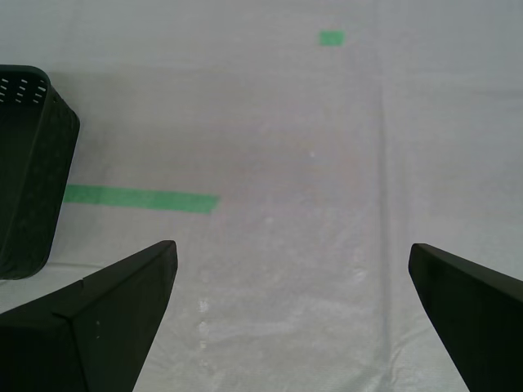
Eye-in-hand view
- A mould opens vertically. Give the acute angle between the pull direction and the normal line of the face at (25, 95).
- 81°
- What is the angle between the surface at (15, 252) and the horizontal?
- 85°
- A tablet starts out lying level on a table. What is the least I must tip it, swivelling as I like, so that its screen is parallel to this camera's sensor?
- 17°
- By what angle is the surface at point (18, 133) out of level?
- 0°
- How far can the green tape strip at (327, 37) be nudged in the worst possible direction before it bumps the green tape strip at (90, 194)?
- 21.5 cm
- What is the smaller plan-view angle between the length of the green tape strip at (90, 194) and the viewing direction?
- 81°
